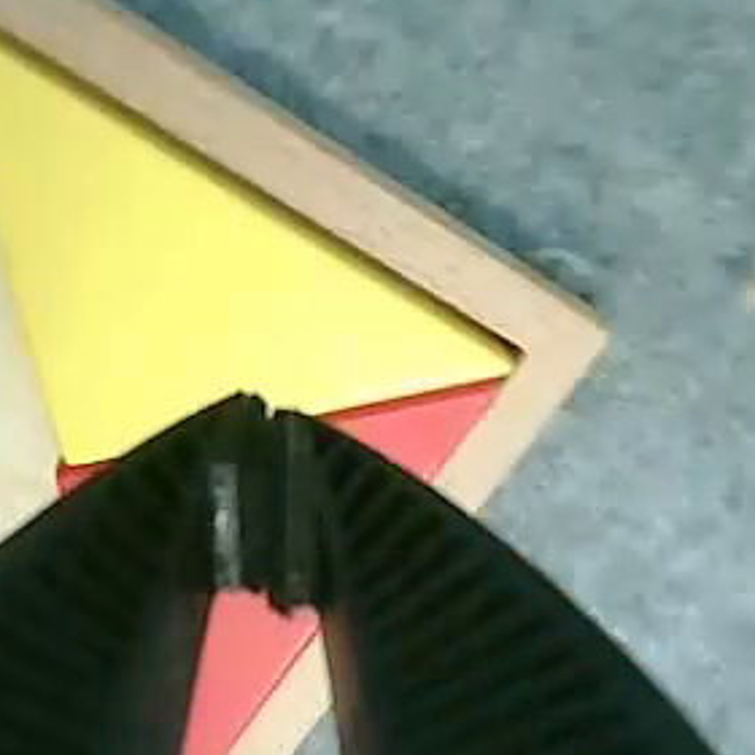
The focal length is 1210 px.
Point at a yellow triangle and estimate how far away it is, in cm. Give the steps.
Position in the image: (184, 254)
Edge pixels: (63, 459), (234, 178)
Apparent size = sqrt((234 - 63)**2 + (459 - 178)**2) = 329 px
Physical size ~ 5.0 cm
Distance = focal length * physical size / apparent size = 1210 * 5.0 / 329 = 18.4 cm
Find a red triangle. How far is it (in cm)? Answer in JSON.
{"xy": [419, 430], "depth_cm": 18.2}
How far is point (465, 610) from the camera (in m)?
0.10
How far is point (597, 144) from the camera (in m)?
0.18
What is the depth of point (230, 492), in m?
0.11
